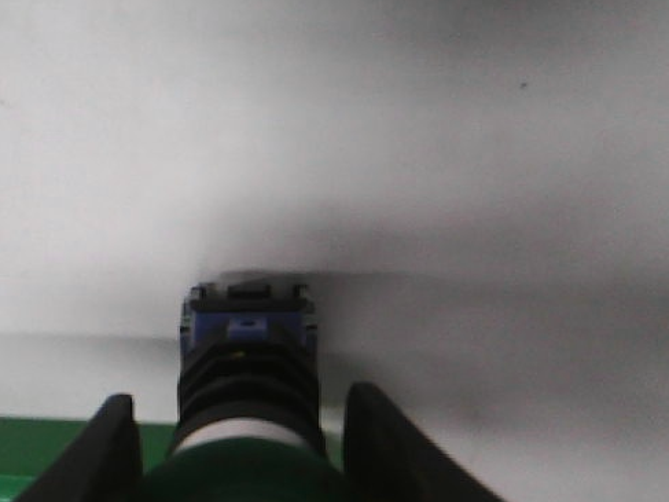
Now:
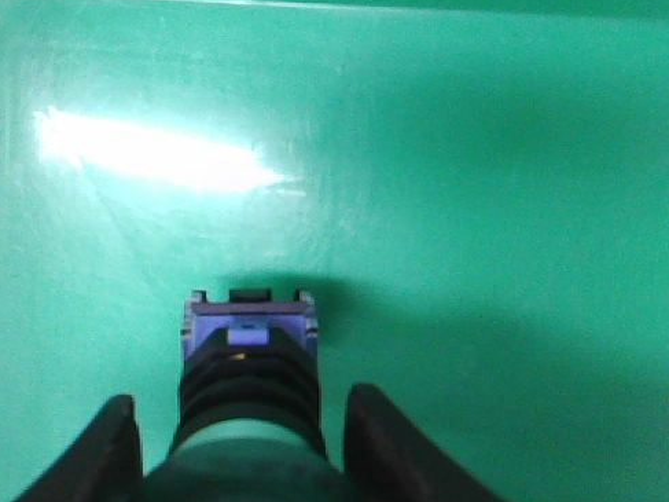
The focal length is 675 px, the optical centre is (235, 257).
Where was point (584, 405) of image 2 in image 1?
out of view
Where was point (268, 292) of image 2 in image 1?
moved
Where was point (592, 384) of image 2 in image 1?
out of view
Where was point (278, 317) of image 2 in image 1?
moved
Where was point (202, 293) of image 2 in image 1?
moved
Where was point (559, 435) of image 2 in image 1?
out of view
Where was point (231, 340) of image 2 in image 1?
moved
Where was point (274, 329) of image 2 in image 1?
moved
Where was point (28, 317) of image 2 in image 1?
out of view
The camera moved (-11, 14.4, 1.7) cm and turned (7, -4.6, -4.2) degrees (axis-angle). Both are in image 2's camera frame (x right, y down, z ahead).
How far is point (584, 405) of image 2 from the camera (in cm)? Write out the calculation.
In image 1: out of view, so can't triangulate
Depth ≈ 17.9 cm
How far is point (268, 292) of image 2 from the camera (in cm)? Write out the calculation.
In image 1: it moved, so can't triangulate
Depth ≈ 16.1 cm
